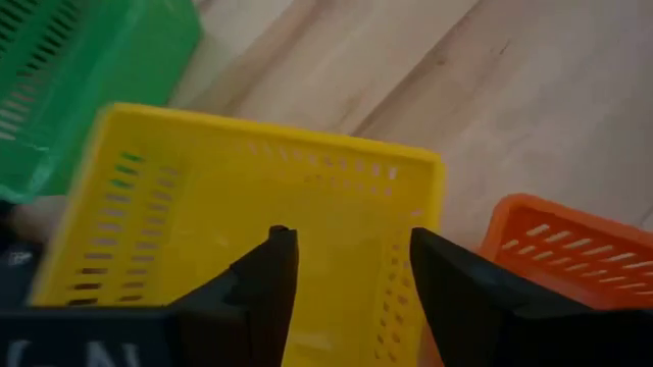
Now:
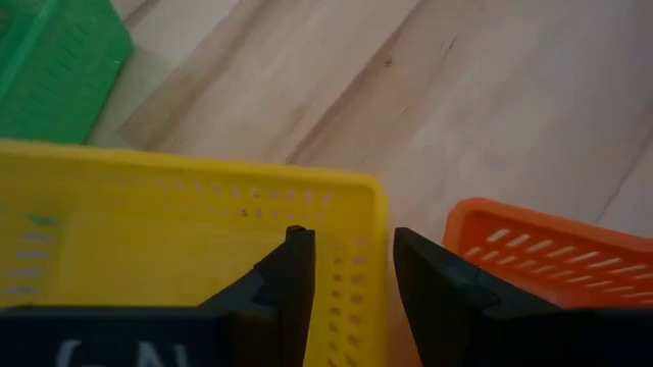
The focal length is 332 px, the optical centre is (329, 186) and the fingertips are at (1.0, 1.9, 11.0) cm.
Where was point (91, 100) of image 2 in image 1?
[169, 76]
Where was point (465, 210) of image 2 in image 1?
[510, 204]
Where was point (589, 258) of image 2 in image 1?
[625, 259]
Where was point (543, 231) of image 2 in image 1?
[583, 230]
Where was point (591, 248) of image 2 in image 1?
[628, 249]
